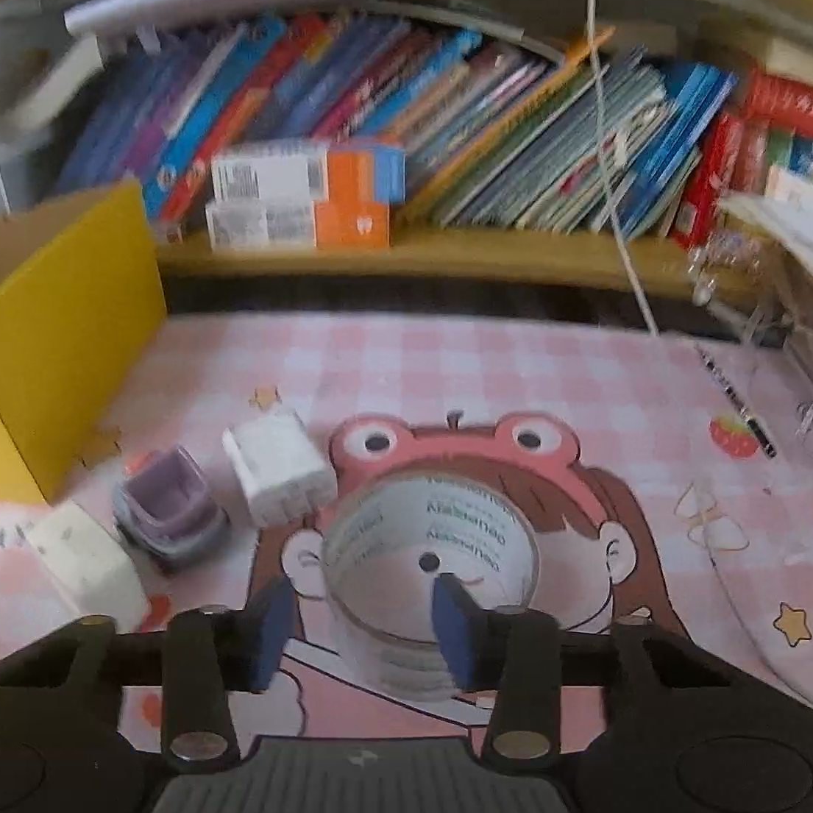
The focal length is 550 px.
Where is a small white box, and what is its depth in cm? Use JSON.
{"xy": [285, 478], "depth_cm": 25.2}
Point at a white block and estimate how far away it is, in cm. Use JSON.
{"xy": [93, 574], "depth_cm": 19.6}
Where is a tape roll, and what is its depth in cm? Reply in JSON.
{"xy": [412, 528], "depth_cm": 24.7}
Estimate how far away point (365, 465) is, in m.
0.295
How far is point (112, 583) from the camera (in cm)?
20.1
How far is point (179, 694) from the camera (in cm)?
6.5
